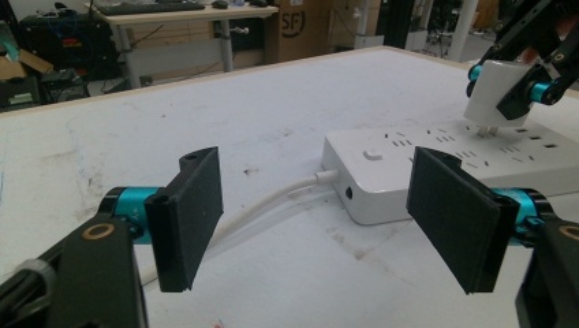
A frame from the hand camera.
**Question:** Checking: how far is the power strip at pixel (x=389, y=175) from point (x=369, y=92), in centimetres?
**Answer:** 25.1 cm

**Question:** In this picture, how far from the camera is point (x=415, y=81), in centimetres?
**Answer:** 47.2 cm

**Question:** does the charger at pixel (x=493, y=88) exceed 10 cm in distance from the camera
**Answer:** yep

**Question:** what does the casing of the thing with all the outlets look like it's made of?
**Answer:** it looks like it's made of hard plastic.

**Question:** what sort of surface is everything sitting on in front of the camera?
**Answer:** it's a white tabletop with some scuffs and dirty marks on it.

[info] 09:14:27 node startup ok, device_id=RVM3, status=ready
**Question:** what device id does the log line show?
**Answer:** it's RVM3

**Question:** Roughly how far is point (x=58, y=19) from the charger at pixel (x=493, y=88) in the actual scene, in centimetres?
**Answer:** 266.5 cm

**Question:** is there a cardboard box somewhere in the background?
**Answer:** yes, there's a brown cardboard box in the background.

